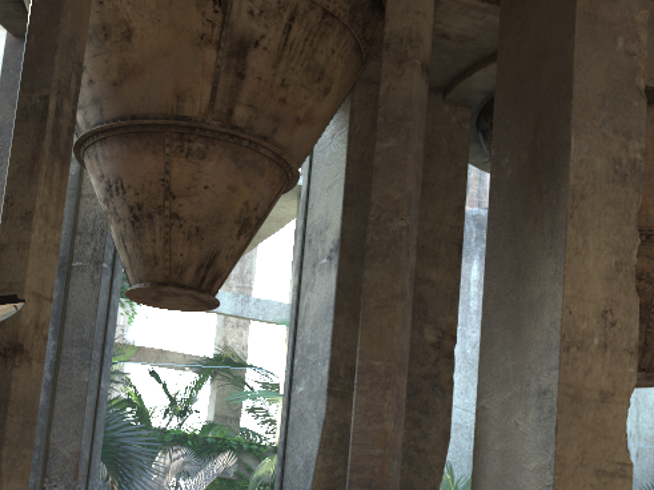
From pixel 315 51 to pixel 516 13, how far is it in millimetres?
1647

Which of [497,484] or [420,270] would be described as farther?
[420,270]

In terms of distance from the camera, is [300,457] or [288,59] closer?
[288,59]

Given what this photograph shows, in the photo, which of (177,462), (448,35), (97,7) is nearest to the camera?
(97,7)

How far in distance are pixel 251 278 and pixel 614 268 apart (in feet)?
157

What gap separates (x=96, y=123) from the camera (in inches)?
387

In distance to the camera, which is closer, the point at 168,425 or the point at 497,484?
the point at 497,484

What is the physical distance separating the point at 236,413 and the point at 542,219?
150 feet

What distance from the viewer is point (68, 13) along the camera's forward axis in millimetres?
8607

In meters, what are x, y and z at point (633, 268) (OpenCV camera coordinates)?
(2.13, 0.17, 8.29)

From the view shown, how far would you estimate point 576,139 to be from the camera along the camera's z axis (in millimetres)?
8355

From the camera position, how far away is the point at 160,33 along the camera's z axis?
9454 mm

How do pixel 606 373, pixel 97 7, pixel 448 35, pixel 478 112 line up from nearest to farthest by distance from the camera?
pixel 606 373, pixel 97 7, pixel 448 35, pixel 478 112

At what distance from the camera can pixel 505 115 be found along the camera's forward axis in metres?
9.29

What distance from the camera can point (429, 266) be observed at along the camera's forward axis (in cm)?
1175

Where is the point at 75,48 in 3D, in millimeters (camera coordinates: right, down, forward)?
(-1835, -1419, 8664)

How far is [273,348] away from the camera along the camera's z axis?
86.3 feet

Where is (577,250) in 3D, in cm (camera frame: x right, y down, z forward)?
(171, 5, 814)

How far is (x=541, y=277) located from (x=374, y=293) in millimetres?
1453

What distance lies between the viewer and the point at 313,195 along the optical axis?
12372 mm

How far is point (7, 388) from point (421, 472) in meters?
4.85

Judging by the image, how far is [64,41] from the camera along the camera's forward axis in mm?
8543

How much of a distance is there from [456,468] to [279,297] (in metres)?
24.5
